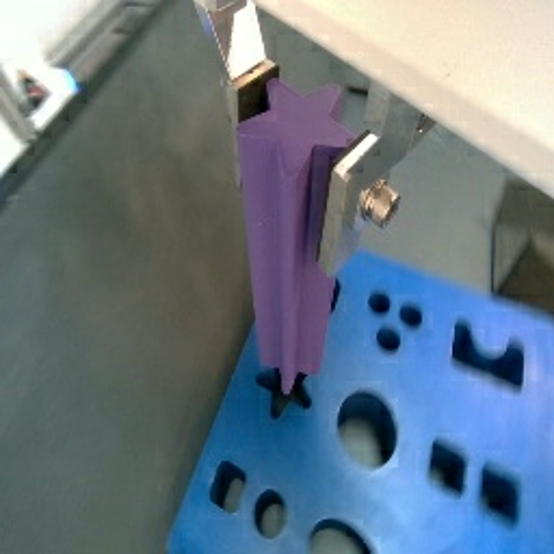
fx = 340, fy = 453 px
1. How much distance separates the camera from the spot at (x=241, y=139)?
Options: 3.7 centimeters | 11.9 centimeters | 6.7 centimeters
11.9 centimeters
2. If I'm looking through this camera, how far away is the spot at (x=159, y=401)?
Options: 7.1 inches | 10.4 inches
10.4 inches
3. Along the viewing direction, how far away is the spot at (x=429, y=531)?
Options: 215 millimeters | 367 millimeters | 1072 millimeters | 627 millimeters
215 millimeters
